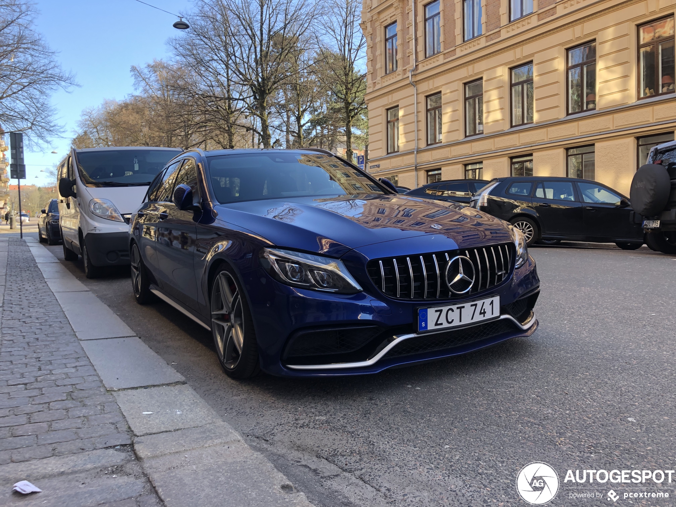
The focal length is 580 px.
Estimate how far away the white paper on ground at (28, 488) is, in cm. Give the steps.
Edge pixels: (12, 490), (41, 490)
Real span ≈ 11.0 cm
Apparent span = 41 - 12 = 29 px
Distance = focal length × real span / apparent span = 580 × 11.0 / 29 = 220.0 cm
